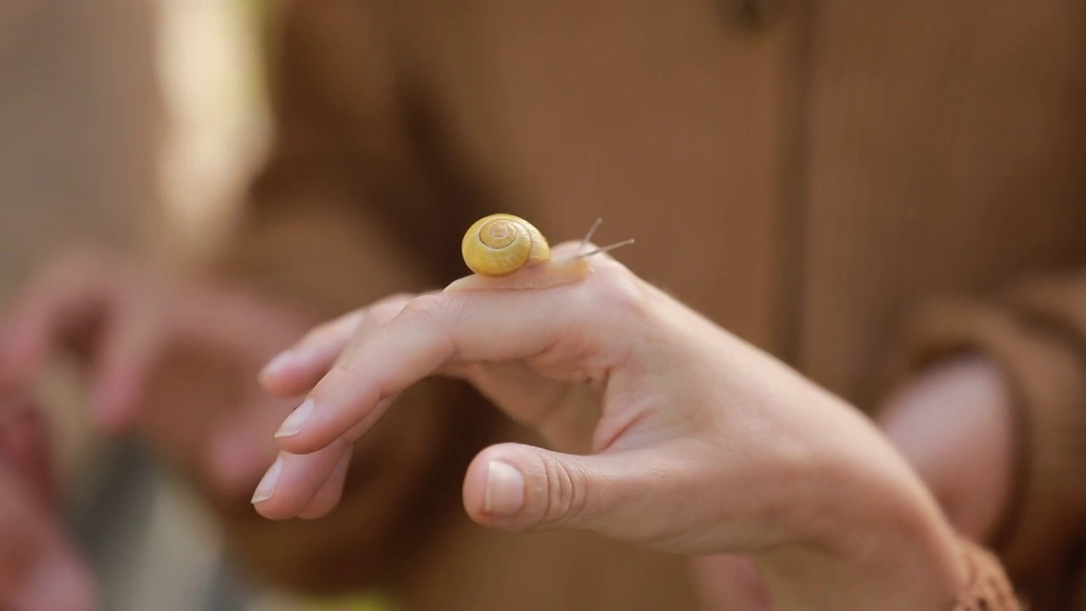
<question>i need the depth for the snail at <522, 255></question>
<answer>282 millimeters</answer>
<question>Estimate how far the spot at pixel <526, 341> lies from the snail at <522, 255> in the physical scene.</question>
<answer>21 millimeters</answer>
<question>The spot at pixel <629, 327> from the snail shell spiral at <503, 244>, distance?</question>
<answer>34 millimeters</answer>
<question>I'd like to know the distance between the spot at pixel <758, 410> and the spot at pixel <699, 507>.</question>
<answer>26 millimeters</answer>
